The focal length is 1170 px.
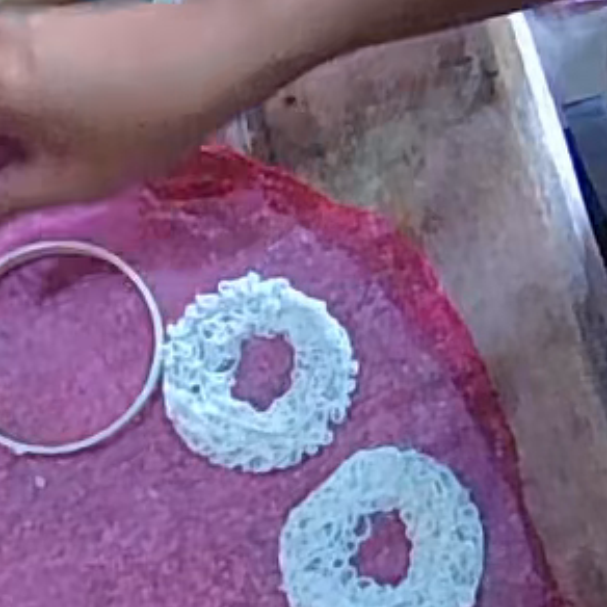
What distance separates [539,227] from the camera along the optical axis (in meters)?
0.513

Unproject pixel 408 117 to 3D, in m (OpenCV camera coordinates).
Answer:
(0.048, -0.085, 0.528)

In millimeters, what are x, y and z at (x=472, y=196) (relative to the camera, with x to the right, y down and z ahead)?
(76, -48, 519)

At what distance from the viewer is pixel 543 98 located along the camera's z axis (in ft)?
1.788

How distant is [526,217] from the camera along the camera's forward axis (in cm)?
51.4

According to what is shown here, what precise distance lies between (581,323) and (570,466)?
0.062 m

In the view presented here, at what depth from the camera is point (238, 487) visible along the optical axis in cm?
49.8

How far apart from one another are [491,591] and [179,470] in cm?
13.8

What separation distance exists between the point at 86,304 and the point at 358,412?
127 mm

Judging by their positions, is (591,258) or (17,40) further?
(591,258)

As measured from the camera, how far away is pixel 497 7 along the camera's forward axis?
1.548 feet

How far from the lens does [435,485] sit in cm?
48.2

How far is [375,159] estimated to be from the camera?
0.526 m

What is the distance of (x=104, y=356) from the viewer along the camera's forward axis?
1.685ft

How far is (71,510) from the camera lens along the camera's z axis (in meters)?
0.502

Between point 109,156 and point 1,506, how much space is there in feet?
0.528

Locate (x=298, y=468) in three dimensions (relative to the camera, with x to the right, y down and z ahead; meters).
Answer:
(-0.001, 0.068, 0.495)

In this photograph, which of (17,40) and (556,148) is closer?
(17,40)

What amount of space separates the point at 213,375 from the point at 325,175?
4.01 inches

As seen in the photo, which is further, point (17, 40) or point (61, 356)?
point (61, 356)

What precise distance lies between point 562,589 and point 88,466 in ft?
0.666
